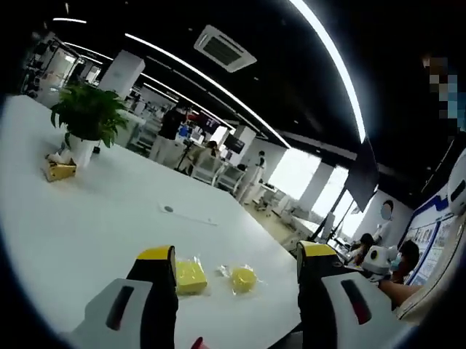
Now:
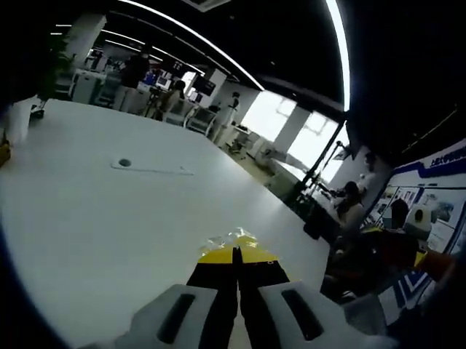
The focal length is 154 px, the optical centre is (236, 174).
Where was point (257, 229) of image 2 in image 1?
[260, 268]
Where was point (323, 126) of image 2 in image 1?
hidden
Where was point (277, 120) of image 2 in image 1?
[303, 177]
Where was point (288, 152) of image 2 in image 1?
[312, 209]
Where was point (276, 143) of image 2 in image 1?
[301, 201]
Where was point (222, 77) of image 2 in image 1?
[251, 135]
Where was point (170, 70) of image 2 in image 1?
[203, 126]
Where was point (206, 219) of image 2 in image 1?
[222, 255]
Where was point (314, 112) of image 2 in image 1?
[338, 167]
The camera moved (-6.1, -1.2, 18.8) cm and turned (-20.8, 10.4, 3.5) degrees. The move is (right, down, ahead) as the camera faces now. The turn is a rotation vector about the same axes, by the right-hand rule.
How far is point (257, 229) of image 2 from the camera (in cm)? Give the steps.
In image 1: (260, 268)
Lens distortion: too large to triangulate
Depth ≈ 46.0 cm
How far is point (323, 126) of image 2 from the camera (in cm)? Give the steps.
In image 1: hidden, so can't triangulate
Depth ≈ 433.3 cm
